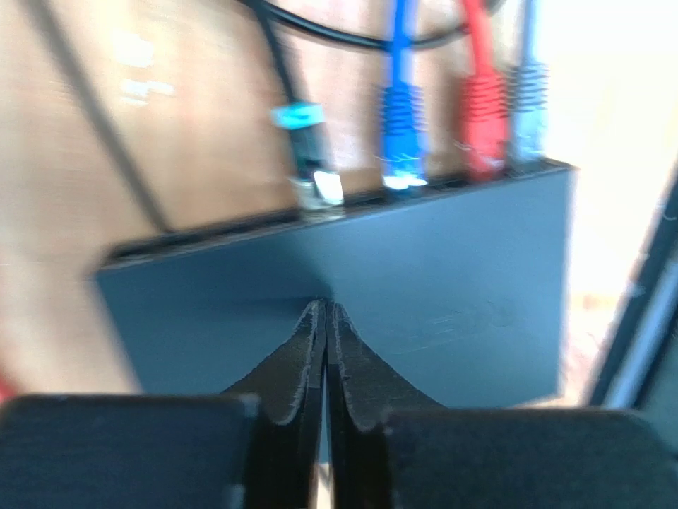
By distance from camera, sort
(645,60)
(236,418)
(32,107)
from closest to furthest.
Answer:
(236,418) → (32,107) → (645,60)

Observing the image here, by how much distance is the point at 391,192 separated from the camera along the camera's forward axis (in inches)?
6.13

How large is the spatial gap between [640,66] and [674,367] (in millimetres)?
156

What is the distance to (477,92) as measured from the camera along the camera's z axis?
0.487 ft

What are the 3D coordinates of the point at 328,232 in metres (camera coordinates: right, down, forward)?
(-0.003, -0.007, 0.146)

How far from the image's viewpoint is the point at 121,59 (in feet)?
0.449

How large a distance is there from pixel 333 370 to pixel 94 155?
11.0 centimetres

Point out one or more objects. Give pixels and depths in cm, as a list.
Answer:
- blue plug [401, 138]: 14.4 cm
- grey plug [528, 101]: 15.0 cm
- red plug [482, 119]: 15.0 cm
- black-and-teal plug [308, 160]: 14.6 cm

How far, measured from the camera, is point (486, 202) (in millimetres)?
151

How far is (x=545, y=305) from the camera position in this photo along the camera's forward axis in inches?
6.78

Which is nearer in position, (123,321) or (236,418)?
(236,418)

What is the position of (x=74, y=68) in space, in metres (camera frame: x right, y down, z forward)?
(-0.080, -0.056, 0.135)

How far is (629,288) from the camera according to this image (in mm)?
215

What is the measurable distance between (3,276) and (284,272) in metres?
0.098

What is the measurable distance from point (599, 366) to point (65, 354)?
241 millimetres

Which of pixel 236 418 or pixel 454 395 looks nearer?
pixel 236 418

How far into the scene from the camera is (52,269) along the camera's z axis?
15.6 cm

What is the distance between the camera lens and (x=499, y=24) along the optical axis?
156 millimetres
